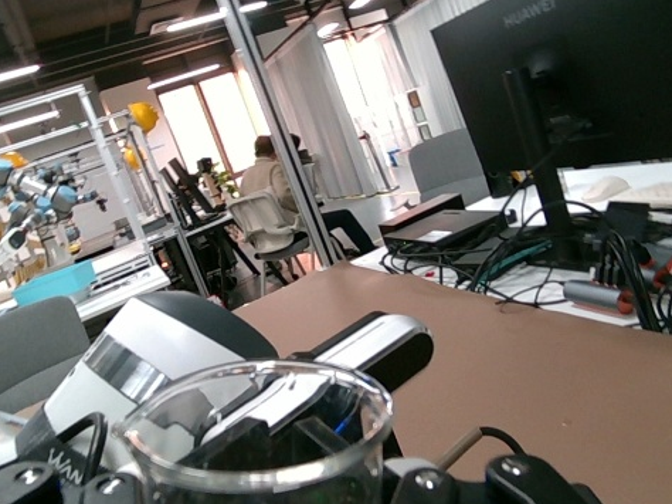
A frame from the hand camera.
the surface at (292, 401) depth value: 5.6 inches.
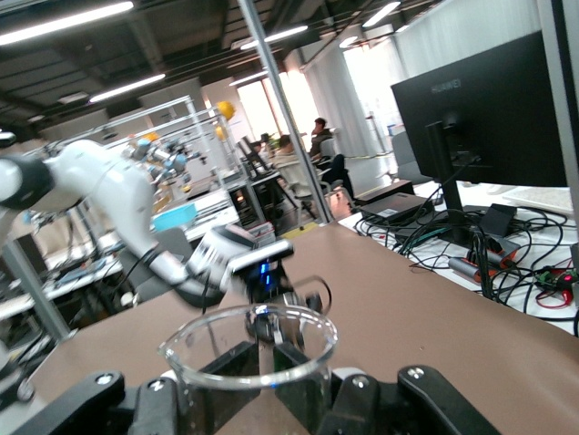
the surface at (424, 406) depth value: 3.7 inches.
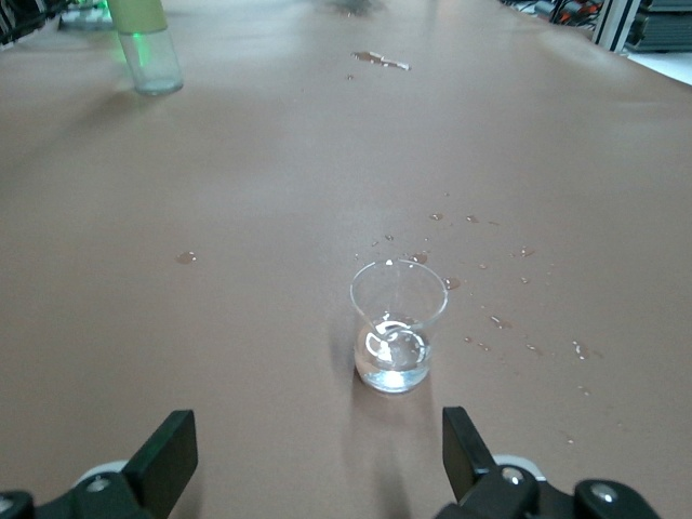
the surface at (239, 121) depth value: 21.5 inches.
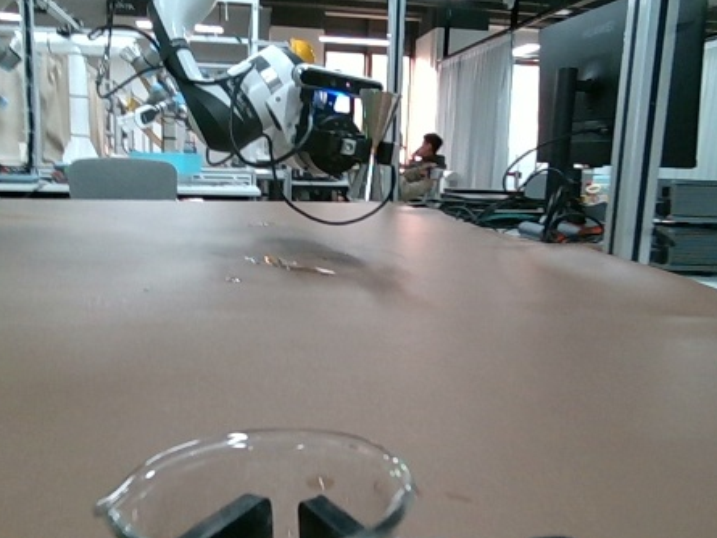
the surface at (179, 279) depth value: 24.1 inches.
